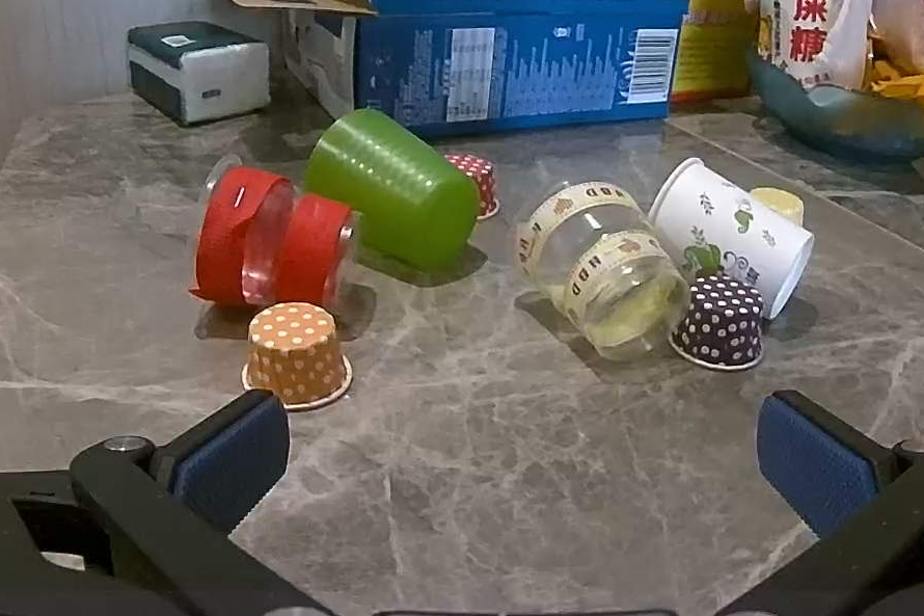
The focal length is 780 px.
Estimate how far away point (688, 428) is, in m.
0.316
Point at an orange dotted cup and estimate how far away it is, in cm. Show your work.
Position in the image: (299, 364)
Endpoints: (248, 356), (344, 356)
Span in pixels = 344 - 248 = 96 px
Actual span ≈ 4.0 cm
Depth = focal length · actual span / span in pixels = 780 · 4.0 / 96 = 32.5 cm
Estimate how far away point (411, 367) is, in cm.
33.9
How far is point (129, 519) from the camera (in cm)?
7.4
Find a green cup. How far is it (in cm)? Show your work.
Position in the image: (419, 204)
Endpoints: (321, 136), (462, 247)
Span in pixels = √((462 - 321)² + (247 - 136)²) = 179 px
Actual span ≈ 9.8 cm
Depth = focal length · actual span / span in pixels = 780 · 9.8 / 179 = 42.7 cm
